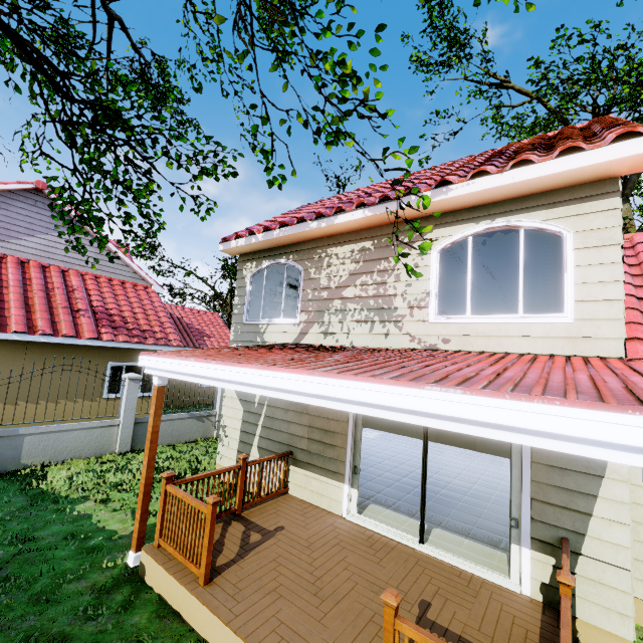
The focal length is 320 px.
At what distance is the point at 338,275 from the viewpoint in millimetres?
6988

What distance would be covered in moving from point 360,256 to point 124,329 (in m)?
11.2

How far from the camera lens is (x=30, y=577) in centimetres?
437

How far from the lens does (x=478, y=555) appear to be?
5.18 meters

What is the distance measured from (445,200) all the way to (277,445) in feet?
19.9

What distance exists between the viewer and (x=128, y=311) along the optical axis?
1426cm

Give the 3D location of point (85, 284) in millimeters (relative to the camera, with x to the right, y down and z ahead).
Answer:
(-10374, -1615, 14156)

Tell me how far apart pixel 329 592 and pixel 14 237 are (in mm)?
16599

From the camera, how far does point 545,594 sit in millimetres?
4215

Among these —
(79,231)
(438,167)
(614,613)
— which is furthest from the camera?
(438,167)

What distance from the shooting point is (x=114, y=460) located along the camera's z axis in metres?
9.06

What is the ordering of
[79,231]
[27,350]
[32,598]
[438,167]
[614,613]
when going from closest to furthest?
[614,613], [32,598], [79,231], [438,167], [27,350]

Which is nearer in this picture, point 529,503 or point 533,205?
point 529,503

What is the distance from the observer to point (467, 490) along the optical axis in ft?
26.0

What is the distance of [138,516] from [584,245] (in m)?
7.65

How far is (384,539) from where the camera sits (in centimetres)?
544

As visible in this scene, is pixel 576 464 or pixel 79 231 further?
pixel 79 231

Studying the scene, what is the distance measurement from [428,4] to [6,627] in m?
27.8

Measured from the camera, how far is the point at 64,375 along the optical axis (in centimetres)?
1170

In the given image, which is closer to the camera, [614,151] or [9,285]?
[614,151]

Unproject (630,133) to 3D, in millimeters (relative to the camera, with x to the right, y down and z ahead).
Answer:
(4354, -2655, 4531)

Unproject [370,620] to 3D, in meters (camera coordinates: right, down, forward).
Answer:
(0.56, 3.43, 3.69)

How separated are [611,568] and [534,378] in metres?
3.24
